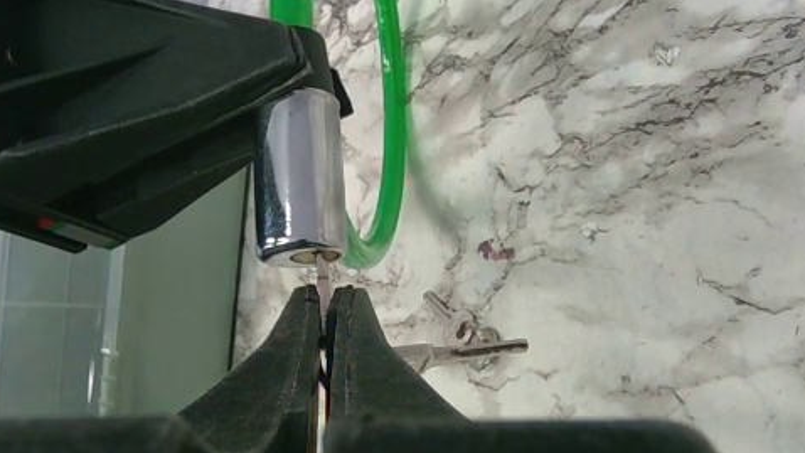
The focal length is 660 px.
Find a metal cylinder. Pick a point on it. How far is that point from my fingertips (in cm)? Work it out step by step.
Where the fingertips would meet: at (337, 305), depth ≈ 14.9 cm
Metal cylinder: at (300, 214), depth ≈ 14.9 cm
Forward = object depth - fingertip depth = 14.9 - 14.9 = 0.0 cm
Right of the fingertips ≈ -0.8 cm
Down from the fingertips ≈ -2.0 cm
Distance = √(forward² + right² + down²) = √(0.0² + (-0.8)² + (-2.0)²) = 2.2 cm
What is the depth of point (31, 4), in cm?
18.4
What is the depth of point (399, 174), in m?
0.346
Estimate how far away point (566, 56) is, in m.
0.271
